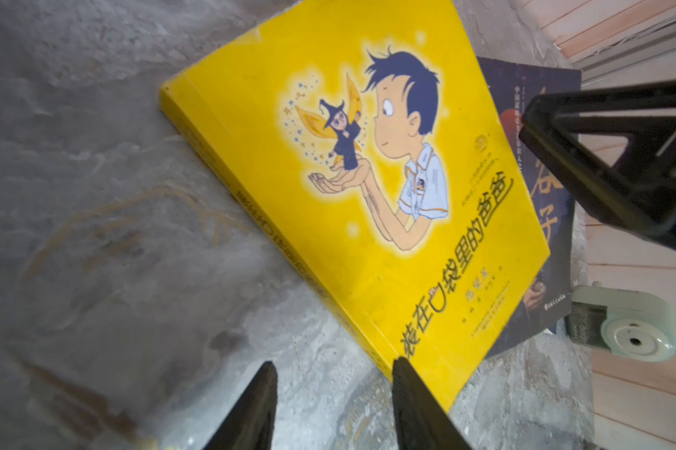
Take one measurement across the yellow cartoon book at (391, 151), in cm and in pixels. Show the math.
Physical size ≈ 21.1 cm
Edge pixels: (276, 16), (518, 302)
Apparent size = √((518 - 276)² + (302 - 16)²) = 375 px
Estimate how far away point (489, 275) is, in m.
0.169
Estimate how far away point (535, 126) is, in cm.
13.4
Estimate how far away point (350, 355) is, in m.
0.140
